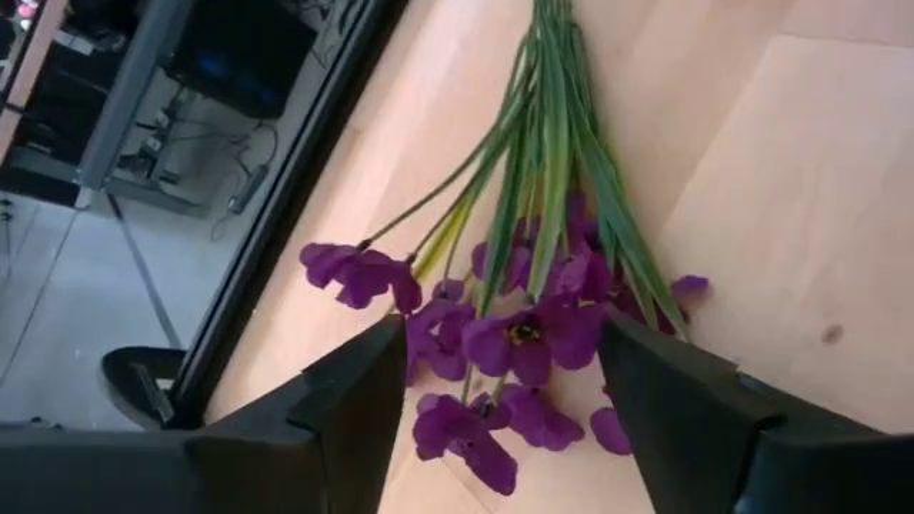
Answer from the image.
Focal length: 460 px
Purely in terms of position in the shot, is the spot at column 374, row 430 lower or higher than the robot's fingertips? Lower.
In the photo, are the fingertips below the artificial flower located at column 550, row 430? No.
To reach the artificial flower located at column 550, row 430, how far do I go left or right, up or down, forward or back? 2.0 cm to the right, 5.2 cm down, 3.2 cm forward.
